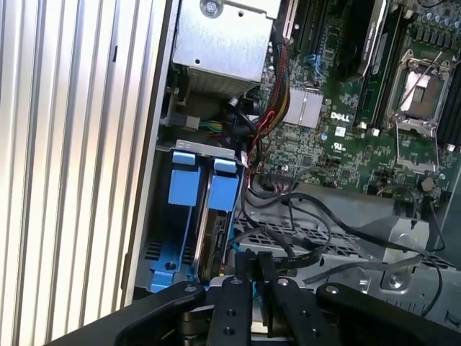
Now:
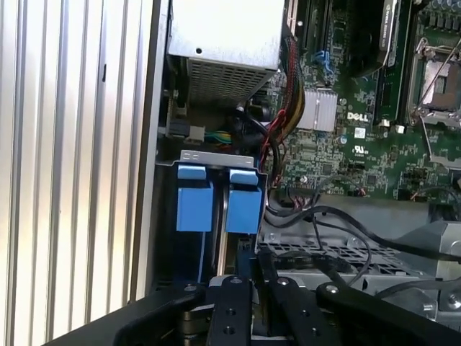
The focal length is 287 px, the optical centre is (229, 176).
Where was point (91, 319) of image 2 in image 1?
[90, 270]
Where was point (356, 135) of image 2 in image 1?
[336, 133]
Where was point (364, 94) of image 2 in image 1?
[349, 96]
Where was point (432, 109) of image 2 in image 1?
[408, 117]
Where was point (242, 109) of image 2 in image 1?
[235, 101]
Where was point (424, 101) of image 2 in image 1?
[402, 108]
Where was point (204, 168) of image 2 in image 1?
[194, 156]
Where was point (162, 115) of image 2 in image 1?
[164, 108]
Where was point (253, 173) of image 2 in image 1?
[233, 163]
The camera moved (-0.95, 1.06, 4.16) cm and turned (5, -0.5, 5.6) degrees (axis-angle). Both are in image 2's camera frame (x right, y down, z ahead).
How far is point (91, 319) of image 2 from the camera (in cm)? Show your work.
Match in image 1: (90, 270)
Lens distortion: small
Without the rotation = (90, 270) rotated by (-5, 0.5, -5.6) degrees = (100, 312)
Parallax in x = 100 − 91 = 9 px, too small to triangulate
Estimated depth ≈ 31.0 cm
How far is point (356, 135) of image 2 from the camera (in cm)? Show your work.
Match in image 1: (336, 133)
Lens distortion: small
Without the rotation = (336, 133) rotated by (-5, 0.5, -5.6) degrees = (334, 148)
Parallax in x = 334 − 356 = -22 px
Pixels from centre = 334 − 229 = 105 px
Depth = (focal length × move right − pixels from centre × move ahead) / parallax = (287 × (-0.95) − 105 × 4.16) / (-22) = (-272.65 − 436.8) / (-22) = -709.45 / (-22) = 32.2 cm
